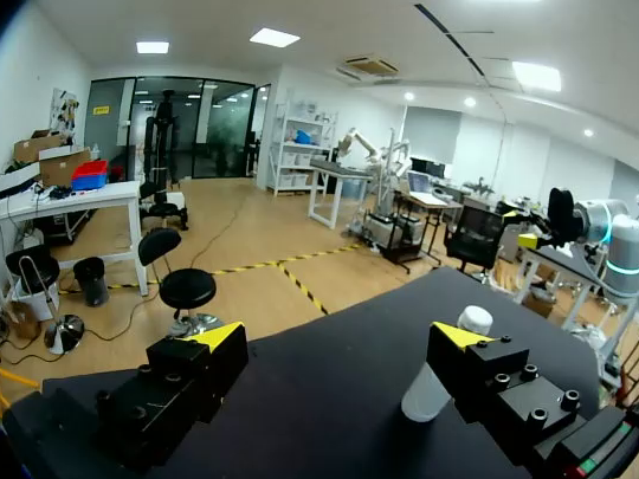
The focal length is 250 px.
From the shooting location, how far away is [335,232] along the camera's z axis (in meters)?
2.946

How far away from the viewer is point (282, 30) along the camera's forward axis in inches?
77.62

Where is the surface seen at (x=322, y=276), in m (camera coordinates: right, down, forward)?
(0.023, 0.297, 2.017)

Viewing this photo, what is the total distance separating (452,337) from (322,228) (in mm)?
2904

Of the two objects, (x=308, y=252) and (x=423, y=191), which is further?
(x=308, y=252)

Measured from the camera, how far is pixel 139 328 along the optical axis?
3.690 feet

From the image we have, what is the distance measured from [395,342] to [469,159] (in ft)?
12.671

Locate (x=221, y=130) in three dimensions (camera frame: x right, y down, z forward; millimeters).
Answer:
(-1900, -2065, 4241)

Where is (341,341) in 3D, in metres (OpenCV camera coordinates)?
(0.039, 0.190, 0.440)

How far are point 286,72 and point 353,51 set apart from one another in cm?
135.4

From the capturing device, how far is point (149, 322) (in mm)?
1192

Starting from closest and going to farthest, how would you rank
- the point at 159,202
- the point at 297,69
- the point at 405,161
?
1. the point at 159,202
2. the point at 405,161
3. the point at 297,69

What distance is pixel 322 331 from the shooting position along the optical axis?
1.510ft

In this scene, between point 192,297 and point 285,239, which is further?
point 285,239

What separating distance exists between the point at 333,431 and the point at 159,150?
2.702 metres

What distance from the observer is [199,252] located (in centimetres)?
206.2

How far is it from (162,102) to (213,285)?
2051 mm

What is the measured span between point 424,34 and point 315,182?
2.172 metres

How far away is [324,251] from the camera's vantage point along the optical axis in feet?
8.036

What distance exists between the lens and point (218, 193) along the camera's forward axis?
3759 mm

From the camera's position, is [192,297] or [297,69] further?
[297,69]

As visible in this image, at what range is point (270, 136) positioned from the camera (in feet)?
12.537

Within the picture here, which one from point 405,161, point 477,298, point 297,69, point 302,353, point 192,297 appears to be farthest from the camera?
point 297,69
